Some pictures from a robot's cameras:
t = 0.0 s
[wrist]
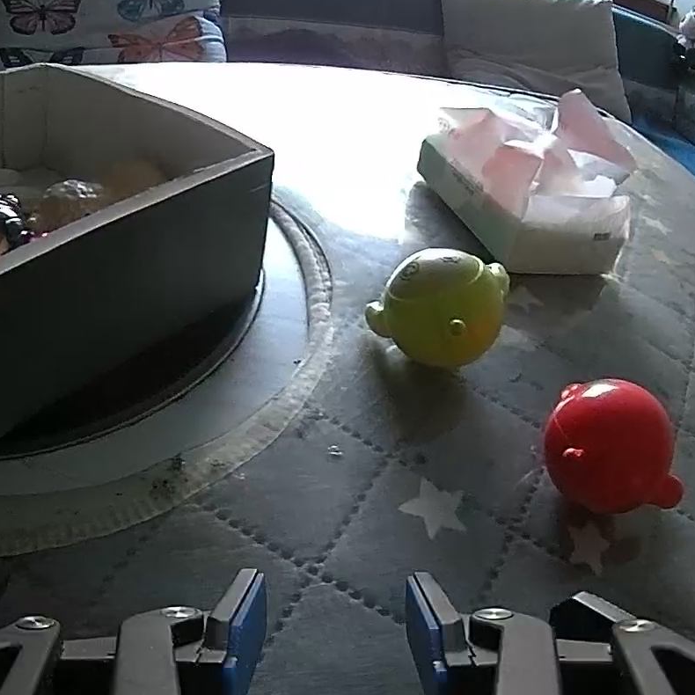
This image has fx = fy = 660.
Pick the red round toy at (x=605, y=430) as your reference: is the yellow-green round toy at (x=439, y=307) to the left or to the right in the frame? left
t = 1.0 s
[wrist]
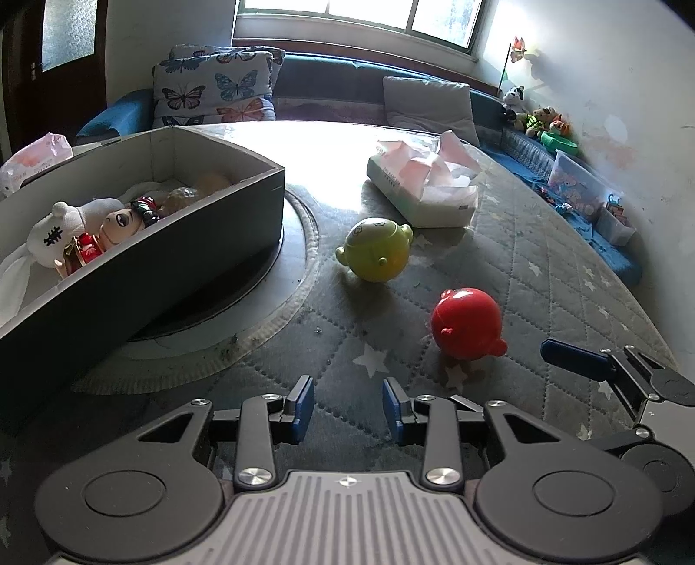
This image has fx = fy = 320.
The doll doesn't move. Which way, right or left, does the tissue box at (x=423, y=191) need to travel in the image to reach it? left
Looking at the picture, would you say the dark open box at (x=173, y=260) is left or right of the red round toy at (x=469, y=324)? left
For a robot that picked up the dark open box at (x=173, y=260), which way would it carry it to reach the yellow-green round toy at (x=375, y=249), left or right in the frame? right
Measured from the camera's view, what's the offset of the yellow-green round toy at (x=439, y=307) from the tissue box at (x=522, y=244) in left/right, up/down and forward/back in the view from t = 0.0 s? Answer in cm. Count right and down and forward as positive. (-5.9, 5.2, -8.4)
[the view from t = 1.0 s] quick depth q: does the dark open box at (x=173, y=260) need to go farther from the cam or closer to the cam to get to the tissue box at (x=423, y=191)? farther
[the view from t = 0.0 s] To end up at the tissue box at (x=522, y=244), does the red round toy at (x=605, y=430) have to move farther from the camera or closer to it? farther
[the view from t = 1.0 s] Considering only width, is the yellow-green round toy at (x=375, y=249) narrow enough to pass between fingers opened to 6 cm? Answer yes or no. yes
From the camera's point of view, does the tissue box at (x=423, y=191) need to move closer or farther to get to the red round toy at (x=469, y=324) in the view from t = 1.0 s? closer
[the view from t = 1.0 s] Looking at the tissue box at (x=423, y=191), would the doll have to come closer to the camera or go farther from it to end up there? farther
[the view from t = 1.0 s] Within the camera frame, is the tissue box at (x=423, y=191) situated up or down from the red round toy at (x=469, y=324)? up
